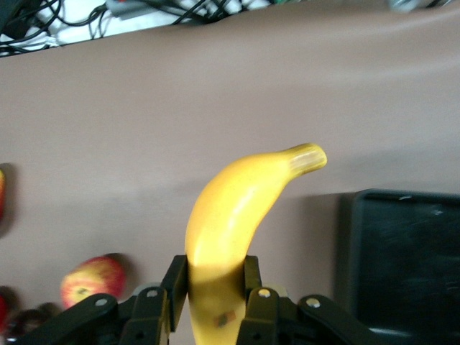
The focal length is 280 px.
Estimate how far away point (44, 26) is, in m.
0.432
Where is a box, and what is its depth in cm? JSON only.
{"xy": [402, 252], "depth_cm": 37.1}
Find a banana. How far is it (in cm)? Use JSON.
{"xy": [238, 208], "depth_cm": 15.0}
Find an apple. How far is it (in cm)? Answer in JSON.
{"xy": [92, 279], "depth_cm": 35.7}
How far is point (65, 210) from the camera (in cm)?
42.5
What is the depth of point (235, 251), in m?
0.148
